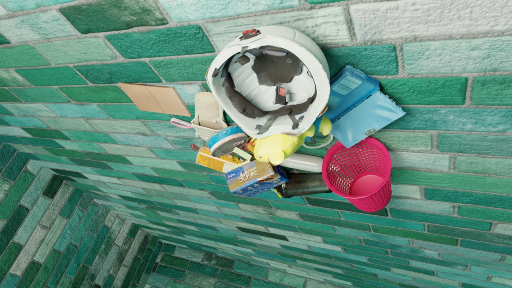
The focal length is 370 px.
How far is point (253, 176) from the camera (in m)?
1.191
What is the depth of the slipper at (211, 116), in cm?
115.0
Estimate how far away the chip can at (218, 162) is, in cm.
137.8
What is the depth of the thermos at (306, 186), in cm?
130.6
